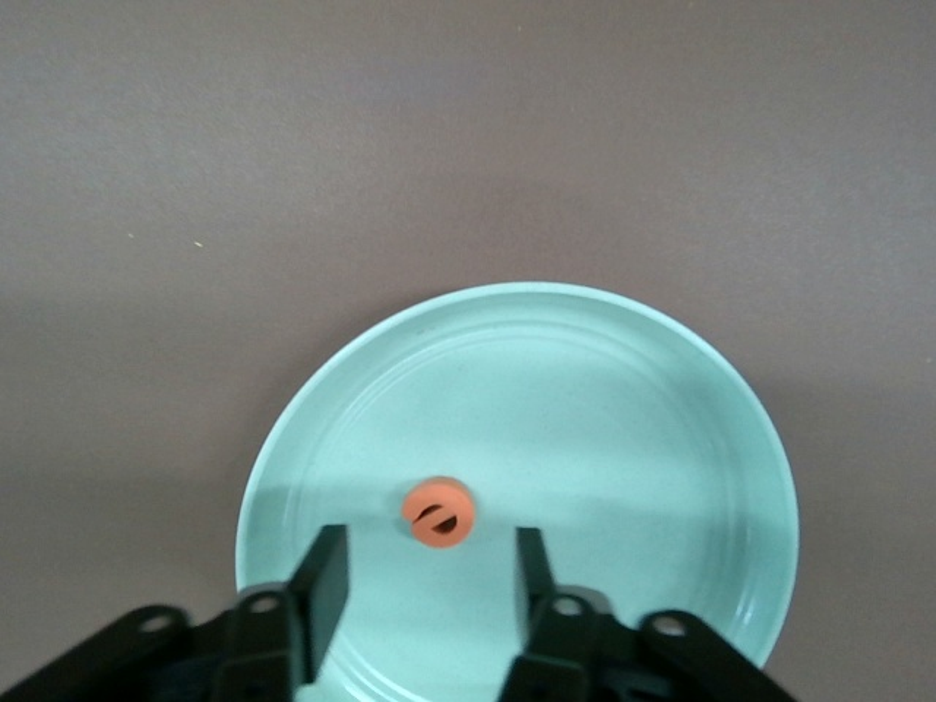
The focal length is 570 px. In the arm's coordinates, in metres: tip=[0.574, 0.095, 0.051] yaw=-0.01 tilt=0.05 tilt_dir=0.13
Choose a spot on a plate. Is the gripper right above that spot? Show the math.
Plate: at (593, 424)
Going straight down, the gripper lands at: (435, 501)
Error right in the picture ≈ 0.059 m
Error up in the picture ≈ 0.027 m
Picture right, in the arm's axes = (cos(yaw), sin(yaw)) = (cos(-0.01), sin(-0.01)) = (1.000, -0.010)
Picture up, in the arm's axes = (-sin(yaw), cos(yaw)) = (0.010, 1.000)
Move = error right × picture right + error up × picture up = 0.059 × (1.000, -0.010) + 0.027 × (0.010, 1.000) = (0.059, 0.026) m
New position = tip + move = (0.574, 0.095) + (0.059, 0.026) = (0.633, 0.121) m
Length of the move = √(0.059² + 0.026²) = 0.064 m
Lined up (within 0.02 m)? 0.064 ≥ 0.02, so no
